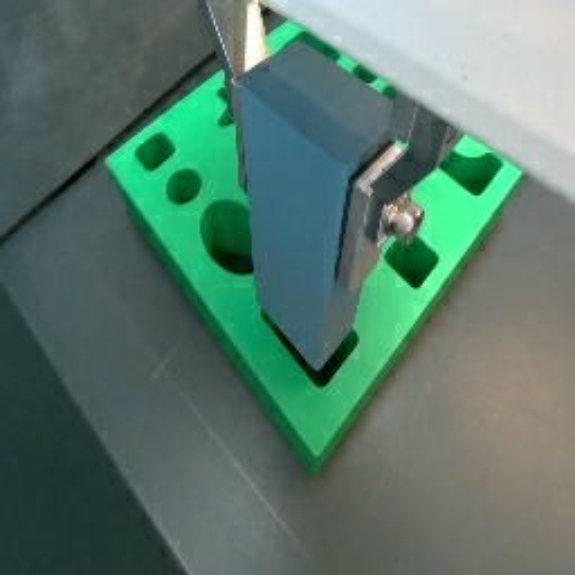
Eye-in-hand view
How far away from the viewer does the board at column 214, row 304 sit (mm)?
218
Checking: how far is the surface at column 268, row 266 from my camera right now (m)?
0.166
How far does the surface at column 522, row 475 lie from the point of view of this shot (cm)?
21.7
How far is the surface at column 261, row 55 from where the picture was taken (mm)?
134
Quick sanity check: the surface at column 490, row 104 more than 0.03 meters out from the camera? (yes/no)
Yes.
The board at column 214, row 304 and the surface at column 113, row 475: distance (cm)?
10.3
